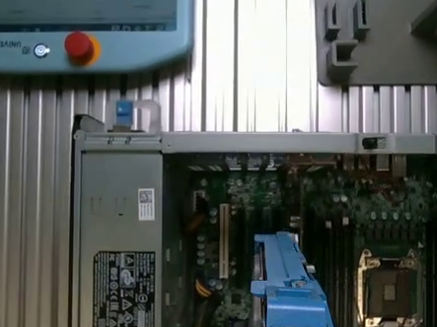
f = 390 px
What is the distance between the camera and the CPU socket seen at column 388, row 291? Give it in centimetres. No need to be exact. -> 44 cm
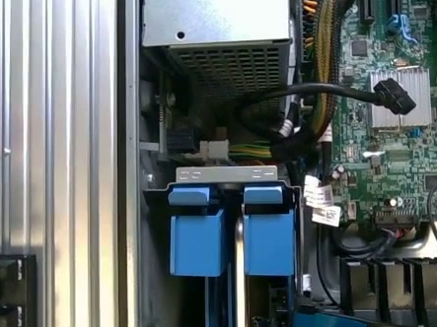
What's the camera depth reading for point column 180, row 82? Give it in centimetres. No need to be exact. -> 20 cm
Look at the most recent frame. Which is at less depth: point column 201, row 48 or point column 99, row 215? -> point column 201, row 48
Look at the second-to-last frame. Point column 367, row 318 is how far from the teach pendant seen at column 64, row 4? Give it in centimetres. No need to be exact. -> 52 cm
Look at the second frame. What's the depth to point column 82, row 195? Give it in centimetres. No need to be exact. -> 35 cm
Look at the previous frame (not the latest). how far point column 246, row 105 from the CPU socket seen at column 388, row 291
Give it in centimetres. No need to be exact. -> 28 cm
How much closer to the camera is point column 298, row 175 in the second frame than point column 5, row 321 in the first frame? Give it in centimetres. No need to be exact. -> 22 cm
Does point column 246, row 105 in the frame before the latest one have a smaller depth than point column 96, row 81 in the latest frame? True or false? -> false
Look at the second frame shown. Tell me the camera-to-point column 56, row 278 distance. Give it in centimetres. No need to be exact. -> 35 cm
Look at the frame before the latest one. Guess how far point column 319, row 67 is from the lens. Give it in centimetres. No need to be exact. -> 48 cm
